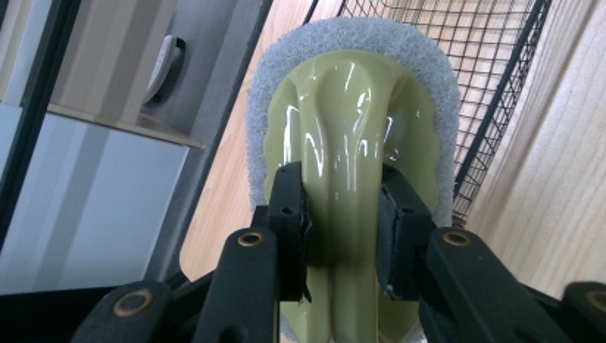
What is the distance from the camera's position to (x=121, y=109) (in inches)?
47.25

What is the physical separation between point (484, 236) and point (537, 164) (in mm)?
67

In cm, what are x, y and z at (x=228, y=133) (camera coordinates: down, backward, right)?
(-5.5, -46.2, -10.7)

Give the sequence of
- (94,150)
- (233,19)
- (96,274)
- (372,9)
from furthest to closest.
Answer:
1. (233,19)
2. (96,274)
3. (94,150)
4. (372,9)

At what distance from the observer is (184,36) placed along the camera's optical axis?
177.0cm

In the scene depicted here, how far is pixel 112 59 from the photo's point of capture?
113.0 cm

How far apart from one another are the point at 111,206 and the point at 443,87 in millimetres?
1405

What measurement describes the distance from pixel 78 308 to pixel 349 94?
1.378 metres

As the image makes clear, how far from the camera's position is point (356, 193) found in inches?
3.37

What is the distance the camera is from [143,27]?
117.2 centimetres

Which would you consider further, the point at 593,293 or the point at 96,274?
the point at 96,274

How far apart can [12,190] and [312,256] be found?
97.4cm

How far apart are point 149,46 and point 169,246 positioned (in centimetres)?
85.9

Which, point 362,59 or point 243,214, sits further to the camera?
point 243,214

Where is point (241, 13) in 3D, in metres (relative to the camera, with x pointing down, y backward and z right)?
(-0.743, -1.500, -0.288)

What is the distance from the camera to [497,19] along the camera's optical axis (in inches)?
10.50

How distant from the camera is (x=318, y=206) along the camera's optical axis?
8.8cm

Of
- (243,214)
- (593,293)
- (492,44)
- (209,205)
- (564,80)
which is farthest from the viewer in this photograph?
(209,205)

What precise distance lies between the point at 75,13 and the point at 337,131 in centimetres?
97.1

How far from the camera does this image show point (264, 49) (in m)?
0.442

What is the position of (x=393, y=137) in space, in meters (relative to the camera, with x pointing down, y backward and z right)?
(-0.011, -0.106, 0.030)

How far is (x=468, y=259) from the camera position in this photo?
64mm

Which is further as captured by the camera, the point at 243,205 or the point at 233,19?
the point at 233,19
